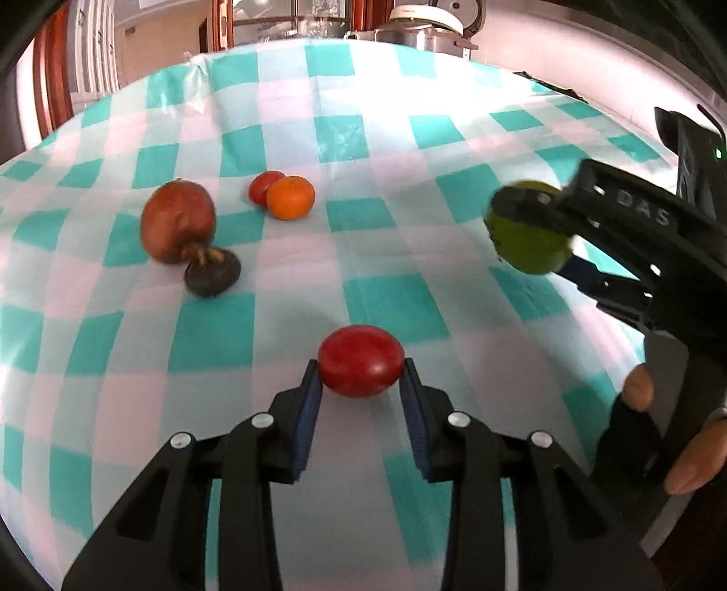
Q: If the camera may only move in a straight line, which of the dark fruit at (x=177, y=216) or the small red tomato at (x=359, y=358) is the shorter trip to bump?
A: the small red tomato
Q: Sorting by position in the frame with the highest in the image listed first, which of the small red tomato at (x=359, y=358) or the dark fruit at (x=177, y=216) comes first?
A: the dark fruit
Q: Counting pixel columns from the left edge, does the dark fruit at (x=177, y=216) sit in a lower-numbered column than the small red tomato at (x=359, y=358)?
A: yes
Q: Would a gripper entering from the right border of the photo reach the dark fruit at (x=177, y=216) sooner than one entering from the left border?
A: no
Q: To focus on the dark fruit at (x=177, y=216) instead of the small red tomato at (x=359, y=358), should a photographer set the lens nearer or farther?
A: farther
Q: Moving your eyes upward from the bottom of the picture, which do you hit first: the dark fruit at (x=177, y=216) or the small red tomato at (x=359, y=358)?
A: the small red tomato
